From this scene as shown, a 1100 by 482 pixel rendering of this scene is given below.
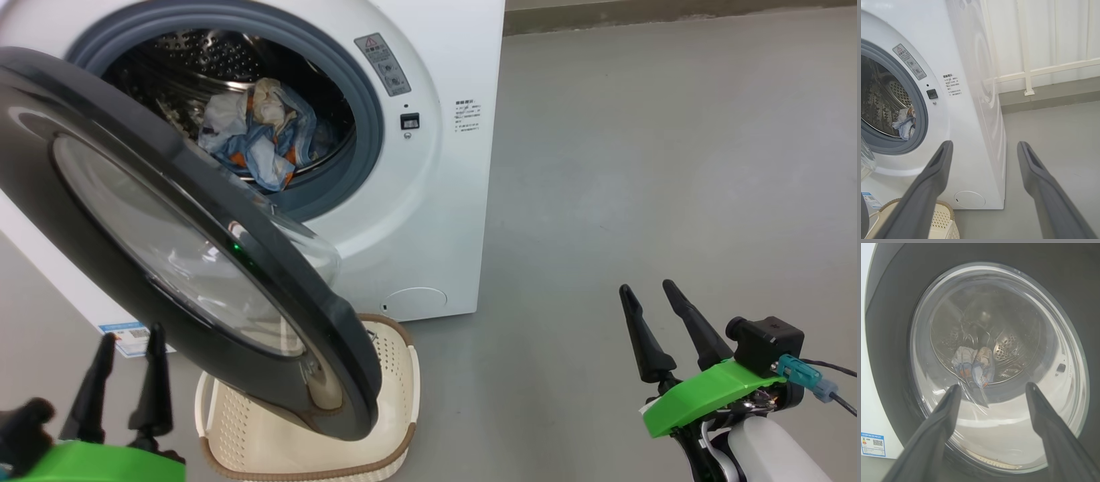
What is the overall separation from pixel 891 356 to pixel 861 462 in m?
0.435

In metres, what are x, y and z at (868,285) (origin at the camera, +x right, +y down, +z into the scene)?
(-0.181, -0.124, 0.269)

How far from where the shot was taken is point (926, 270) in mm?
262

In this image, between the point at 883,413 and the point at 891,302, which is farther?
the point at 883,413

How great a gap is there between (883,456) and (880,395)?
0.996 ft

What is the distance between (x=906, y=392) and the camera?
1.200 feet

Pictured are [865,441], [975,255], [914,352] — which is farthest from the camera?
[865,441]

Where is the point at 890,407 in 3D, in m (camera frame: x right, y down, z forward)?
(-0.193, 0.098, 0.370)

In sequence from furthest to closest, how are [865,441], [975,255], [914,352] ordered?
[865,441] → [914,352] → [975,255]

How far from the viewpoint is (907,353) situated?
34.1 cm

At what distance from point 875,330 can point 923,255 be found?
157 millimetres

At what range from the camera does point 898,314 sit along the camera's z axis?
296 mm

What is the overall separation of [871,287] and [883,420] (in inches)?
13.63

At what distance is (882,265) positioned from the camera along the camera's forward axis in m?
0.254

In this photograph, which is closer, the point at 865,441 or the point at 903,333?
the point at 903,333

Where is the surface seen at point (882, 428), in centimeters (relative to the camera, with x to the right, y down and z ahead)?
(-27.1, 18.3, 47.5)

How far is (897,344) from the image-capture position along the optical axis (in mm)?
325

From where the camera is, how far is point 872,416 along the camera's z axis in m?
0.451

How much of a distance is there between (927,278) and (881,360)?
184 mm

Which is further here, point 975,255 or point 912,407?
point 912,407

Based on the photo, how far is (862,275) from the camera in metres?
0.285

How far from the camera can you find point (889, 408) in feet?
1.216

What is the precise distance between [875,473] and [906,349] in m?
0.446
